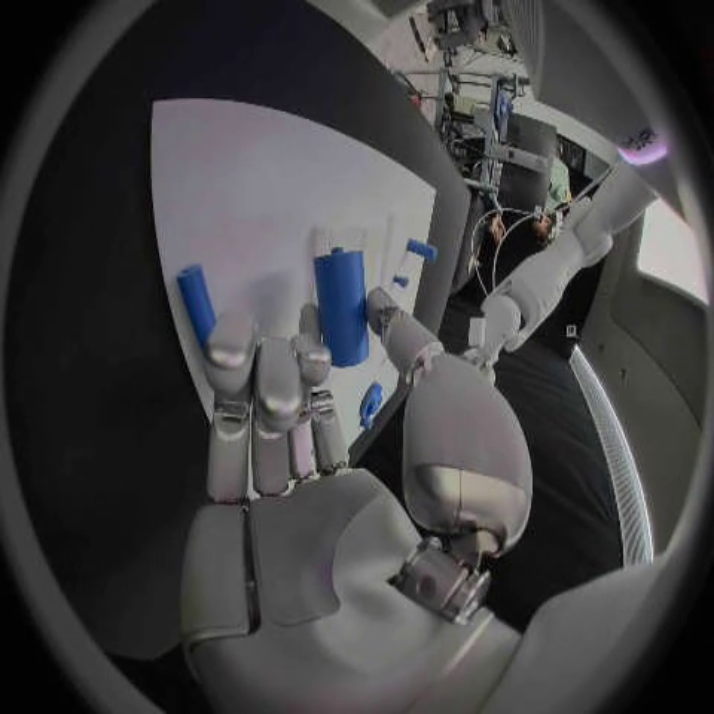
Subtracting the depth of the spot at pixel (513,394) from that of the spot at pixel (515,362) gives 13.0 inches.
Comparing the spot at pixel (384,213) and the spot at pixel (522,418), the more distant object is the spot at pixel (522,418).
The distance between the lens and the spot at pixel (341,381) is 10.1 inches.
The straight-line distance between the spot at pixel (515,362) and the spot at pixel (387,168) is 90.7 inches.
